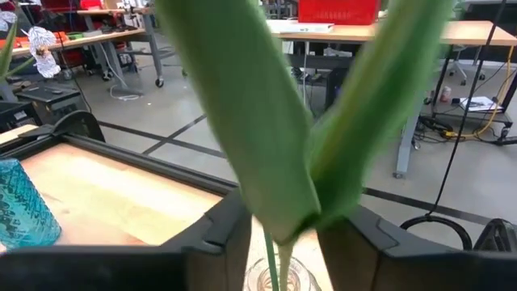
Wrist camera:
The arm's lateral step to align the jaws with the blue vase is 0.289m to the left.
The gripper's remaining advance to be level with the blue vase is 0.162m.
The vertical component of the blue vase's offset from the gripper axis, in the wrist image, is 0.144m down.
